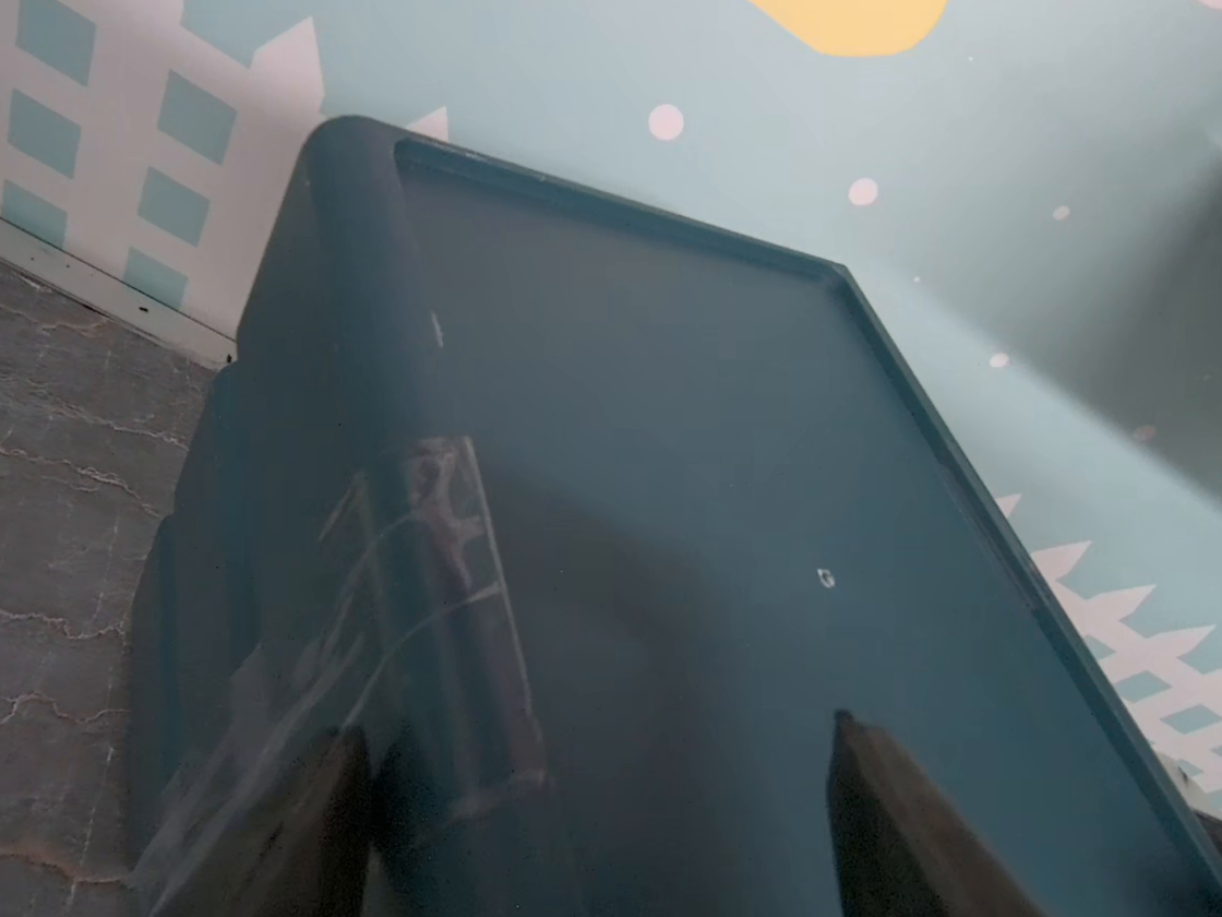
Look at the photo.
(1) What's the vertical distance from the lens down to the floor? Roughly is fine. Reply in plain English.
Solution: It's 31 centimeters up.
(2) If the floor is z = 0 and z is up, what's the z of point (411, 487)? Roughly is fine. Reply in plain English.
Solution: It's 23 centimeters up.
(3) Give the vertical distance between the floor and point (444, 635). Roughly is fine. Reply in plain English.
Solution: It's 23 centimeters up.
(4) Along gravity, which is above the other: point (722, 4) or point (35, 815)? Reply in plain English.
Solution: It's point (722, 4).
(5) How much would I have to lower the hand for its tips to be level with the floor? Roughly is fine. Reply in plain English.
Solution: I'd estimate 23 centimeters.
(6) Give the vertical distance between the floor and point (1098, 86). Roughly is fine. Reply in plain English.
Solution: Its height is 31 centimeters.
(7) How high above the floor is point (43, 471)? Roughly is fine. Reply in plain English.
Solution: It's 0 centimeters up.
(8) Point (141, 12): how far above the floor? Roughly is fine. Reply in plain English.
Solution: It's 13 centimeters up.
